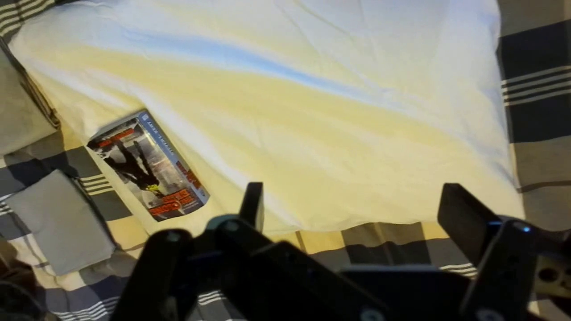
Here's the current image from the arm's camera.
Input: relative to the book, is the grey cloth at 50,206 down or up in the photo
Output: Down.
Input: left or right: which way should the book move to be centred horizontally in the shot?
Output: Right.
